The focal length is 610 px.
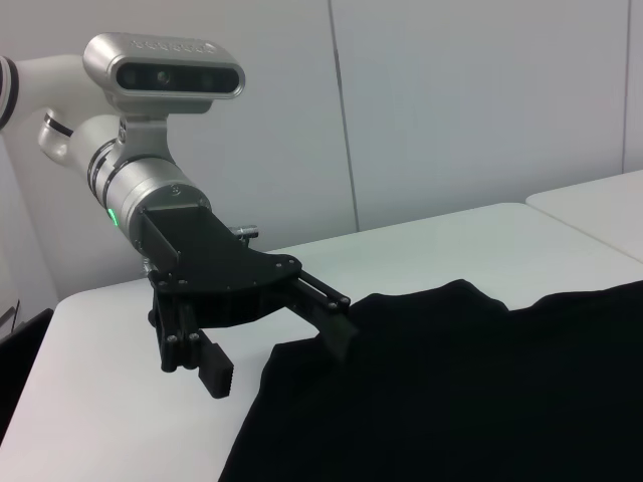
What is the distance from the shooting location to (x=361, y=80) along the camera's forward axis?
0.788 m

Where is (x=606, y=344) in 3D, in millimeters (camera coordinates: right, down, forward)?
(214, 79, 472)

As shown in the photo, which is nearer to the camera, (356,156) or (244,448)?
(244,448)

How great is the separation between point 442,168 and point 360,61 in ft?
0.616

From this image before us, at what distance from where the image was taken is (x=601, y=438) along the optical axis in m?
0.384

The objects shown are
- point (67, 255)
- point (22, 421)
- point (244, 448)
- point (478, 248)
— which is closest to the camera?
point (244, 448)

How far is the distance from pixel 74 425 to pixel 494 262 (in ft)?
1.409

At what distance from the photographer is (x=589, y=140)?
866 mm

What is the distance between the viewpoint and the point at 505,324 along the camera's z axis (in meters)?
0.521

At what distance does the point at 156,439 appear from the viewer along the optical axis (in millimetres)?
452

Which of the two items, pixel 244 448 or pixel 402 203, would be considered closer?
pixel 244 448

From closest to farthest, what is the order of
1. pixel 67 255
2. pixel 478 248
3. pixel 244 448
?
pixel 244 448 → pixel 478 248 → pixel 67 255

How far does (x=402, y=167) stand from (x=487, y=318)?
1.155 feet

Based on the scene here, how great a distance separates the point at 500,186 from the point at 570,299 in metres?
0.354

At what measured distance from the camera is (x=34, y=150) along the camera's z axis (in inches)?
29.45

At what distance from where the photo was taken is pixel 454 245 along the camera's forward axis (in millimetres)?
709

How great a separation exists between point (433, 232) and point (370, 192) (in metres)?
0.130

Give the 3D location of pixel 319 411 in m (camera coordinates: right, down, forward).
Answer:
(-0.005, 0.123, 0.447)

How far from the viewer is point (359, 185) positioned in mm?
842

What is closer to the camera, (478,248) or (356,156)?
(478,248)

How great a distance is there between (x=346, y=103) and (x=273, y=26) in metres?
0.132

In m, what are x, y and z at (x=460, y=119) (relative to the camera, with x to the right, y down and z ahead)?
(0.180, -0.166, 0.827)

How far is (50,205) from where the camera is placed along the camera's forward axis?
0.781 m
